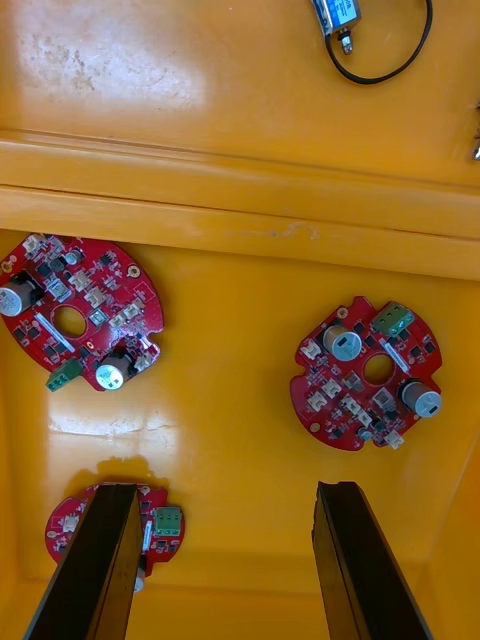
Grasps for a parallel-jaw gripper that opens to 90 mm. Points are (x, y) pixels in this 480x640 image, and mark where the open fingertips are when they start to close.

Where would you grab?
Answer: [[277, 392], [410, 301]]

